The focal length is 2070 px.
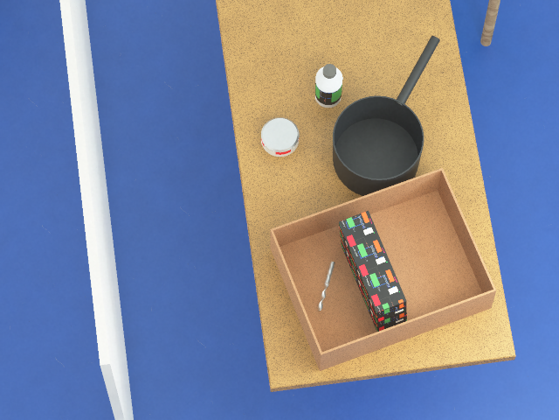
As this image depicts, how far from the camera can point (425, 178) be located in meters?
4.506

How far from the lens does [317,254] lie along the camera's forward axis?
14.939 ft

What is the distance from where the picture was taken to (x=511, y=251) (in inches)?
205.94

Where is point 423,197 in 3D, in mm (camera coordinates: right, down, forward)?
(319, -28, 4602)

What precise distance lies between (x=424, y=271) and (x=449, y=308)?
0.171 metres

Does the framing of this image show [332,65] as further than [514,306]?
No

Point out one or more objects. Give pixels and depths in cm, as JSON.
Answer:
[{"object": "bottle", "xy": [328, 86], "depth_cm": 458.6}, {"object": "pot", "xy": [380, 137], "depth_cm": 465.2}]

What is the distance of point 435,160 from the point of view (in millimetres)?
4636

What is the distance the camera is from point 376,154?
4637mm

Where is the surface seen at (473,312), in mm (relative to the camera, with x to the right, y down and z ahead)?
(421, 222, 4494)

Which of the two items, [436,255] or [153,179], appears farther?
[153,179]

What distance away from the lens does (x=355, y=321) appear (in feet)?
14.758

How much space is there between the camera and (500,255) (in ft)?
17.151

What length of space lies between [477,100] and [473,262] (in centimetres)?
97.0

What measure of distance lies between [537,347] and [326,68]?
3.351ft

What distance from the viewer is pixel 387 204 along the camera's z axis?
4569 millimetres

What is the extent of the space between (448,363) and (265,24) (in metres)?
0.899

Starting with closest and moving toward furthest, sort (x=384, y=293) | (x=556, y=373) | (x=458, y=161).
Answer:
(x=384, y=293) < (x=458, y=161) < (x=556, y=373)
